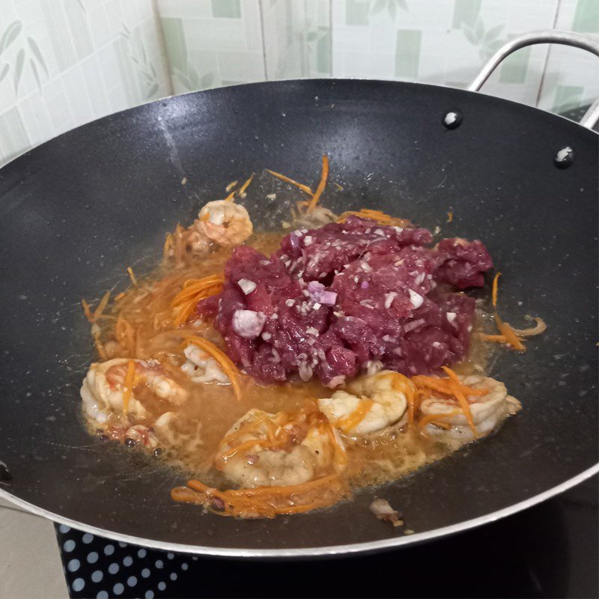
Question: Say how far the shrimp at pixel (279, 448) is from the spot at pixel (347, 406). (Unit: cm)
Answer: roughly 4 cm

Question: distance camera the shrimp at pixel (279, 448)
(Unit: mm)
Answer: roughly 379 mm

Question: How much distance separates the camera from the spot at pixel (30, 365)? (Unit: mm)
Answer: roughly 406 mm

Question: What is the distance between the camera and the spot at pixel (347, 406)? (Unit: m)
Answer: roughly 0.39 m

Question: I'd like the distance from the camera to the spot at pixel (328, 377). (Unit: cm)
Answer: roughly 41 cm

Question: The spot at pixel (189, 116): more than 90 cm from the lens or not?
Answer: no

